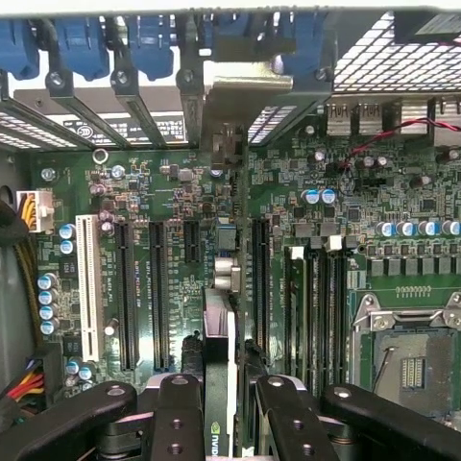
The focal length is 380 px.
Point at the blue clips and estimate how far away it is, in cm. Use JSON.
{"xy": [80, 43], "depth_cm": 10.1}
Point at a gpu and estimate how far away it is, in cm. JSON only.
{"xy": [220, 384], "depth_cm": 12.9}
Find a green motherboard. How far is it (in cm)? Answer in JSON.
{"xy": [376, 182], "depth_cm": 21.5}
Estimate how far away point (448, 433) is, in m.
0.079
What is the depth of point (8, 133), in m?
0.165
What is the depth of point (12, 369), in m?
0.209
